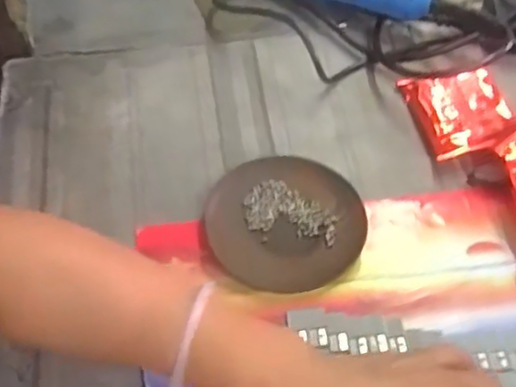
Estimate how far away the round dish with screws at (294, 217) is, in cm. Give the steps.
Edges: (201, 225), (368, 225)
Physical size ≈ 12.4 cm
Apparent size = 368 − 201 = 167 px
Focal length ≈ 640 px
Depth = focal length × physical size ÷ apparent size = 640 × 12.4 ÷ 167 = 47.5 cm
